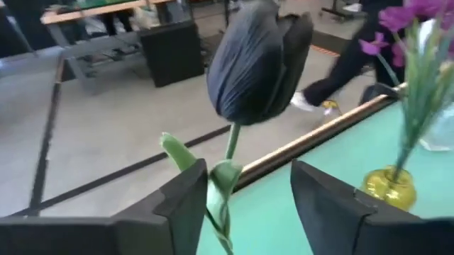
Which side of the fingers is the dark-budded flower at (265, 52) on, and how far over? 0.5cm right
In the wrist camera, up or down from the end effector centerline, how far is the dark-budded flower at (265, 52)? 5.3cm up
